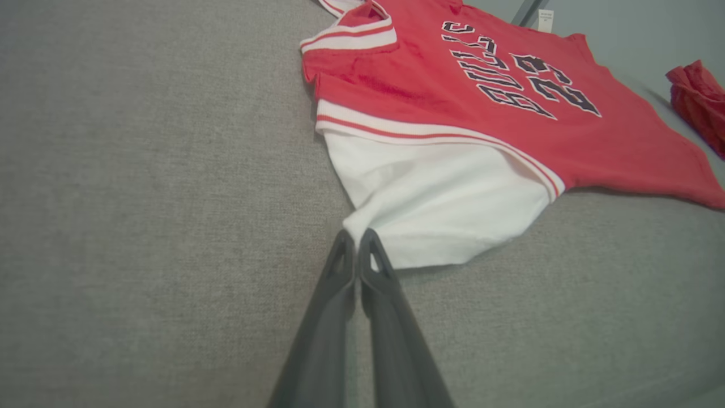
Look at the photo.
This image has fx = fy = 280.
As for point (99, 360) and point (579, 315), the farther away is point (579, 315).
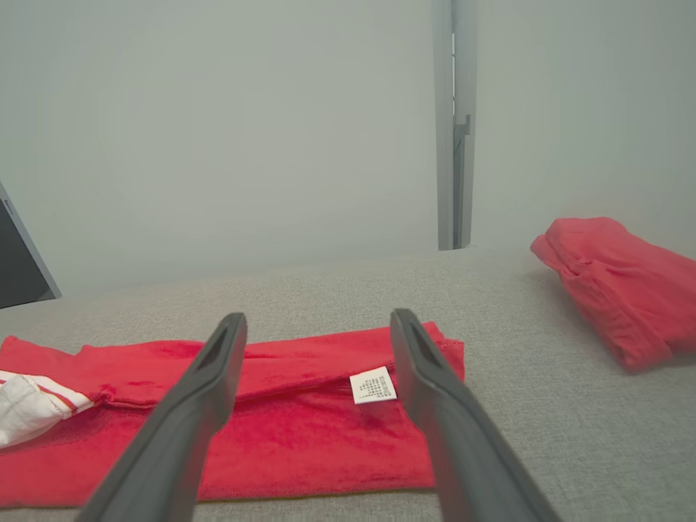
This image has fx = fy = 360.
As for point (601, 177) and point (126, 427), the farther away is point (601, 177).
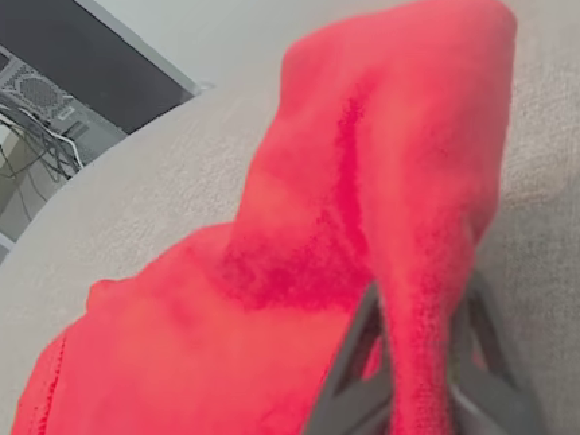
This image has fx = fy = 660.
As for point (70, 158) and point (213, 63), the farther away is point (70, 158).
